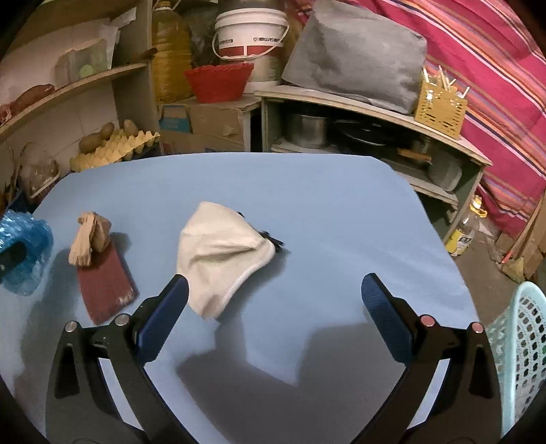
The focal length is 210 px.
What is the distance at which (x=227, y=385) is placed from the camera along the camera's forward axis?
0.336ft

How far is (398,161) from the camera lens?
652 millimetres

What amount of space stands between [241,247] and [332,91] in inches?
26.38

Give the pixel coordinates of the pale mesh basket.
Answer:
[522, 345]

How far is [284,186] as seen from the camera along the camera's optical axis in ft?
0.865

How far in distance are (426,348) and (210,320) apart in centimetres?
13.8

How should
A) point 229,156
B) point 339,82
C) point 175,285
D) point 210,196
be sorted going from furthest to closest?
point 339,82, point 229,156, point 210,196, point 175,285

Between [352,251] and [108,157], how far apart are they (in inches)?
26.86

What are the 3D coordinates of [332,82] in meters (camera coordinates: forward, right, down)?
(0.579, 0.199, -0.450)

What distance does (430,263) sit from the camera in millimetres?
174

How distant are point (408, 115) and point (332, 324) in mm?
651

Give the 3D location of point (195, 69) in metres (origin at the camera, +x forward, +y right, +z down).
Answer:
(0.497, -0.235, -0.452)

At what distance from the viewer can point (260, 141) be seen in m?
0.676

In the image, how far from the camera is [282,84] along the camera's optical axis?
744 mm

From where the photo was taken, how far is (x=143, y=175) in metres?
0.284

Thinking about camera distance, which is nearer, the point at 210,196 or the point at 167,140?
the point at 210,196

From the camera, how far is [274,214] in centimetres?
22.7

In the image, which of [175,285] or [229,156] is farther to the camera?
[229,156]
